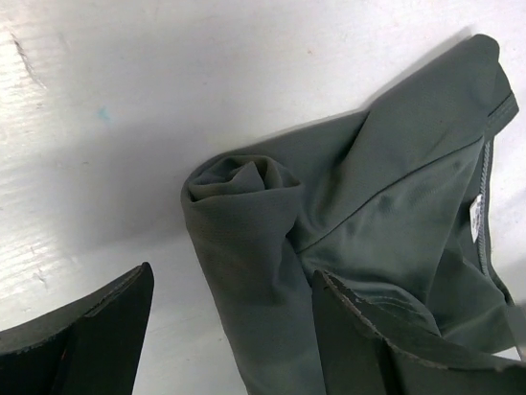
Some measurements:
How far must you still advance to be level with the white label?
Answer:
Roughly 10.9 cm ahead of the tips.
